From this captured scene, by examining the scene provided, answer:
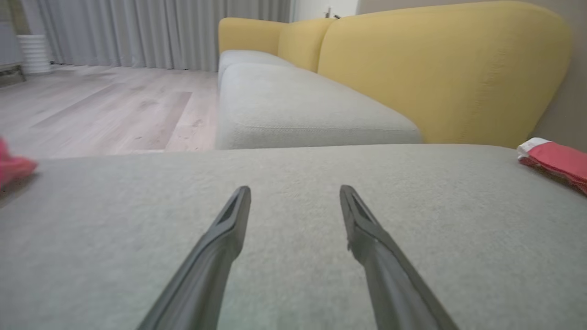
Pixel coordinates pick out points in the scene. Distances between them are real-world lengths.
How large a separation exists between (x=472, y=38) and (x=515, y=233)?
0.600 metres

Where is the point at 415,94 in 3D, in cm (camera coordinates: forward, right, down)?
(71.5, 39.4, -26.0)

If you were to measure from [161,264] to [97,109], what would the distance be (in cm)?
184.2

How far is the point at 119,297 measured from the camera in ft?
0.364

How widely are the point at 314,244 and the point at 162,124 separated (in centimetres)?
144.4

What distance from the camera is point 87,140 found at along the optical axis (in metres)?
1.048

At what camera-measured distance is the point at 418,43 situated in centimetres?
70.1

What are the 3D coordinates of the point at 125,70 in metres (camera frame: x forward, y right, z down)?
(2.663, -2.056, -1.283)

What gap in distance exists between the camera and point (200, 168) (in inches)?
9.26

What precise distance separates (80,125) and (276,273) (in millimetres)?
1601

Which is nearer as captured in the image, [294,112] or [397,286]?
[397,286]

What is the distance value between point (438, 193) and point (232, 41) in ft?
9.406

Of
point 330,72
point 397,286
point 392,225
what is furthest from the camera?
point 330,72

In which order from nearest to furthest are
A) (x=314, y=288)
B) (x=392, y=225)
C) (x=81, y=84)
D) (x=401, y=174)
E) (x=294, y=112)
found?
(x=314, y=288)
(x=392, y=225)
(x=401, y=174)
(x=294, y=112)
(x=81, y=84)

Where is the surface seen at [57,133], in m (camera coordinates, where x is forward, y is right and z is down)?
(1.088, -1.206, -0.214)

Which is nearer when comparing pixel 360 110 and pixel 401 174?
pixel 401 174

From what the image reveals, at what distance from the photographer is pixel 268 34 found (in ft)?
7.945

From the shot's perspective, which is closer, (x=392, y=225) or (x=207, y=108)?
(x=392, y=225)

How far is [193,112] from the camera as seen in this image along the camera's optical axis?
154.0cm

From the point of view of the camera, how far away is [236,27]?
243.4 cm

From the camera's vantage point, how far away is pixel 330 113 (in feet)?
1.885

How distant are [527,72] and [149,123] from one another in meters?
1.637

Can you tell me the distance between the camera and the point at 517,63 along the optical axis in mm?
499
